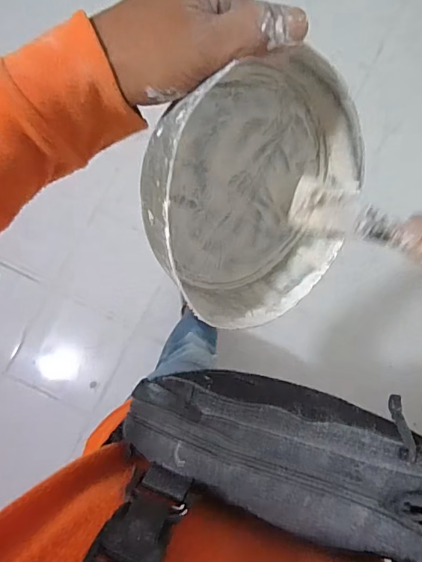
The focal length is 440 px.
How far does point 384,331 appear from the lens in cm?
140.0

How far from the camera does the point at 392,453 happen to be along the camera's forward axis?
0.269m

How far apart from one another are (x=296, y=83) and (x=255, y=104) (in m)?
0.035

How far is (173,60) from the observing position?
245 millimetres

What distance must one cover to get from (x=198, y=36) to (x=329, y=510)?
0.274 metres

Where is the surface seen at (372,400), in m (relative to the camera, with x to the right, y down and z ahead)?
(0.538, 0.398, 1.428)

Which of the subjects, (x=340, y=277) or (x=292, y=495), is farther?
(x=340, y=277)

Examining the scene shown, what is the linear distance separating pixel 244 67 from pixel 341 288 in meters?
1.278

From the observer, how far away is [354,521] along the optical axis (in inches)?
9.79

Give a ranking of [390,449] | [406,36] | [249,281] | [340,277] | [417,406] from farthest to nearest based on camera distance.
[406,36] → [340,277] → [417,406] → [249,281] → [390,449]

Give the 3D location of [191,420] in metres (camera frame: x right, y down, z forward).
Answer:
(-0.011, 0.082, 0.255)

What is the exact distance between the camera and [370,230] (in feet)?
1.072

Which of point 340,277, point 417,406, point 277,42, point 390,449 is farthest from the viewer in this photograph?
point 340,277

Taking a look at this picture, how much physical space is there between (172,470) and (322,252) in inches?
8.27

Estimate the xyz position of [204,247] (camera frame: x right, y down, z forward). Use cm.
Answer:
(-0.4, -2.4, 33.5)

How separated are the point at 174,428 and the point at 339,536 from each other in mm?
117

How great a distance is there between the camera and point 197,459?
0.799 feet

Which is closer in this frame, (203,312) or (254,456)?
(254,456)

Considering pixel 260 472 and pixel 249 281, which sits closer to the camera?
pixel 260 472

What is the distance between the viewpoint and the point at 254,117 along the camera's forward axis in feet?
1.027

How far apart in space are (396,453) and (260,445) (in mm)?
89

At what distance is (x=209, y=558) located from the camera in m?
0.221

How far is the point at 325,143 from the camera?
351 mm
